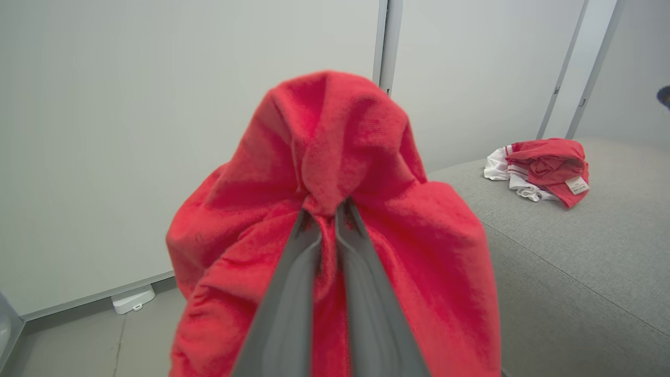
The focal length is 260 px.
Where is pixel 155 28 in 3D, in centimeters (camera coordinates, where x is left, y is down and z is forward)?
(33.6, -28.5, 45.9)

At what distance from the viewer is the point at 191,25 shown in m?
0.484

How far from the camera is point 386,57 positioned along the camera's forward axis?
734 millimetres

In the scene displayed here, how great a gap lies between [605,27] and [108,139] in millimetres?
1686

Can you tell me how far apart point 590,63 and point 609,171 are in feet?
2.573

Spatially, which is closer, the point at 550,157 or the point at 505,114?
the point at 550,157

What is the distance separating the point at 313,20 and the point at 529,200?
0.599m

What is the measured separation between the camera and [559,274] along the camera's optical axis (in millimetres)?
357

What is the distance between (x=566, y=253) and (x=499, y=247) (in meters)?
0.089

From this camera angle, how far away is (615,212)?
0.431 meters

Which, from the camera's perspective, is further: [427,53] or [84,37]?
[427,53]

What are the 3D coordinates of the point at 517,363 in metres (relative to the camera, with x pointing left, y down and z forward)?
(-0.296, 0.297, 0.401)

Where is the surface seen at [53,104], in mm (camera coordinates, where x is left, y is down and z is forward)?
(508, -138, 429)

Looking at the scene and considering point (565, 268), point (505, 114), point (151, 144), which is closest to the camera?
point (565, 268)

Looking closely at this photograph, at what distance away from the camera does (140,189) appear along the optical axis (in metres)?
0.557

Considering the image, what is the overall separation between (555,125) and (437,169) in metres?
0.723

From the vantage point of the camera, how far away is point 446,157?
3.482 feet

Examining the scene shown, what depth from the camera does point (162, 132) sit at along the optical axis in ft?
1.754

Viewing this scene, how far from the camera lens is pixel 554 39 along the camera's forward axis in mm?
1064

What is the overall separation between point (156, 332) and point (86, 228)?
0.964 ft

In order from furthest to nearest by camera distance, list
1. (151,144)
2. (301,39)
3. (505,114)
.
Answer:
(505,114) → (301,39) → (151,144)

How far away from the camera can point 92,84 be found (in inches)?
17.57

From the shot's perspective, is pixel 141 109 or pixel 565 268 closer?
pixel 565 268
